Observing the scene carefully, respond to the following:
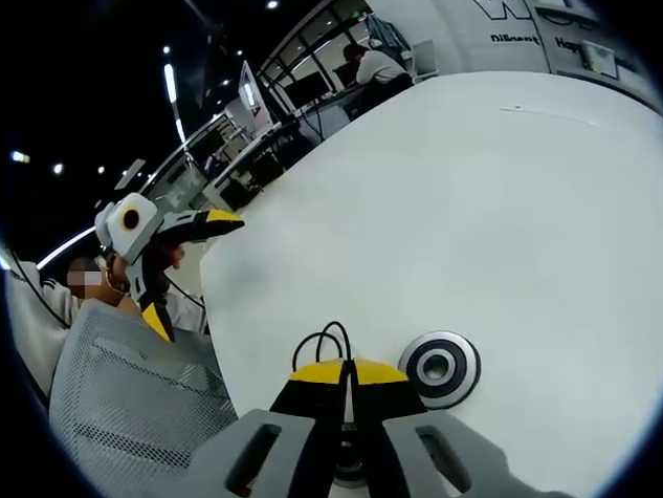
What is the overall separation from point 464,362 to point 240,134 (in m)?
4.516

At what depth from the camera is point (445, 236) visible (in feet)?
0.528

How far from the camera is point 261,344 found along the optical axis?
188 millimetres

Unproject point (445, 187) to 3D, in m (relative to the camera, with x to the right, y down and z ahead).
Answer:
(0.115, -0.064, 0.199)

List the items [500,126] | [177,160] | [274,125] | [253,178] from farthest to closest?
1. [177,160]
2. [253,178]
3. [274,125]
4. [500,126]

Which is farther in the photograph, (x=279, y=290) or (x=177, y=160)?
(x=177, y=160)

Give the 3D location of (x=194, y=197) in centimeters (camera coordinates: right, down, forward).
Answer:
(-323.2, -121.7, 440.9)

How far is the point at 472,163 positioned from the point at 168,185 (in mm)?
5799

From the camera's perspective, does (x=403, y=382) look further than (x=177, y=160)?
No

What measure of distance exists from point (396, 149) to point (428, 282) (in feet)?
0.825

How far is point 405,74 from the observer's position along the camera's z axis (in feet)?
4.807

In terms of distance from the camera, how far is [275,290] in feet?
0.757

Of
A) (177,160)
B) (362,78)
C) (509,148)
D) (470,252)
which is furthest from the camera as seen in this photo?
(177,160)

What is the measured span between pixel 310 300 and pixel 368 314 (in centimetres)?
6.0

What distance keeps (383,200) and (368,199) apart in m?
0.024

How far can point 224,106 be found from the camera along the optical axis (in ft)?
13.257

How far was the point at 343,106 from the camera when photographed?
1.728m

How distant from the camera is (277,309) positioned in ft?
0.686

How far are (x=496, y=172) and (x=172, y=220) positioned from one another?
379mm

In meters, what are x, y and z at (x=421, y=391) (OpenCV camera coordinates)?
(0.042, 0.068, 0.084)

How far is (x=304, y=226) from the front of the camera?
0.953 feet

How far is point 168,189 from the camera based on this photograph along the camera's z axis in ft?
13.433

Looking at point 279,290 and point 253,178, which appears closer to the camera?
point 279,290
